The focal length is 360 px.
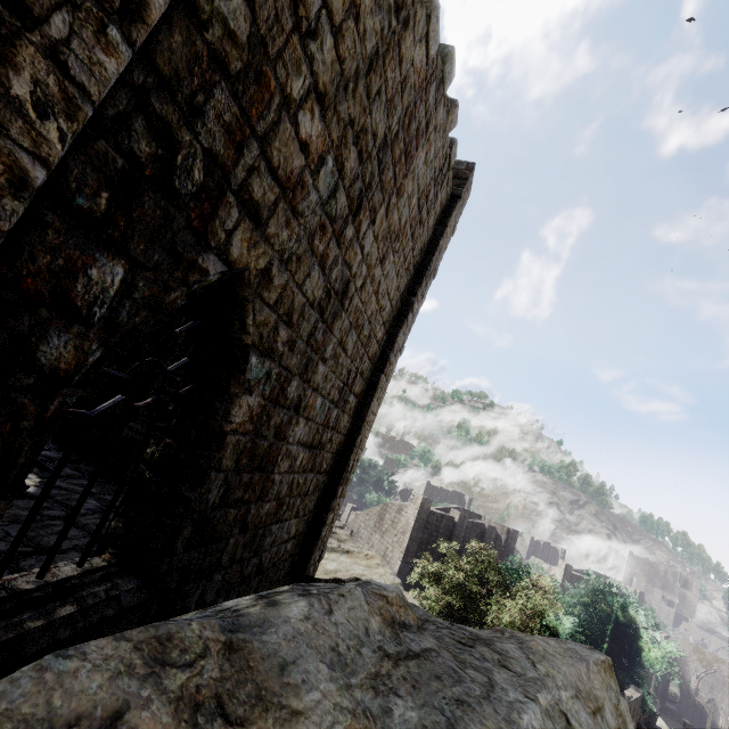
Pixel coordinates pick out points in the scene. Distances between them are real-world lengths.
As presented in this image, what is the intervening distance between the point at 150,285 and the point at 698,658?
263 ft

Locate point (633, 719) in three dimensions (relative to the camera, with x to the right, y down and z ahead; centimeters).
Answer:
(2020, 2660, 2733)

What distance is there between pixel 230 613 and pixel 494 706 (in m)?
1.63

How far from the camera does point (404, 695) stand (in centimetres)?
203

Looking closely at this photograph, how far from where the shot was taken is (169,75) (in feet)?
7.03

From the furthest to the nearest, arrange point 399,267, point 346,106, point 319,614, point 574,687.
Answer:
point 399,267 → point 346,106 → point 574,687 → point 319,614

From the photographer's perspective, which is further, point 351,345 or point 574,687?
point 351,345

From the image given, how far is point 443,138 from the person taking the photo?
26.3 ft

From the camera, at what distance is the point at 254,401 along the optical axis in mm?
4465

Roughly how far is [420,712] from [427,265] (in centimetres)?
951

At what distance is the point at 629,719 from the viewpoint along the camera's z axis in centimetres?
423

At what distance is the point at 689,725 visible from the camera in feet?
93.4

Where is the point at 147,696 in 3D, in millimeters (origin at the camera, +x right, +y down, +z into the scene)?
(-809, 1237, 1358)

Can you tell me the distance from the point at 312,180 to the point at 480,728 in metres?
4.58

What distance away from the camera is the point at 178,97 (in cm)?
224

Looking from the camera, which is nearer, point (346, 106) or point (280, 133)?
point (280, 133)

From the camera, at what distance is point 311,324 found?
5.21 meters

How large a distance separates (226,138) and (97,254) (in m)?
1.29

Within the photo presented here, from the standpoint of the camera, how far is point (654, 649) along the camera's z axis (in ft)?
96.4

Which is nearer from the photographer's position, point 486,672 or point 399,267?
point 486,672

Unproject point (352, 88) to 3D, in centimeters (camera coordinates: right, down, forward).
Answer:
(-13, -306, 404)

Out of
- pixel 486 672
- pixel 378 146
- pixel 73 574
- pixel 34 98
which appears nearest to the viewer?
pixel 34 98

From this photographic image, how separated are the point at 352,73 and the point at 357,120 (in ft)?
1.62
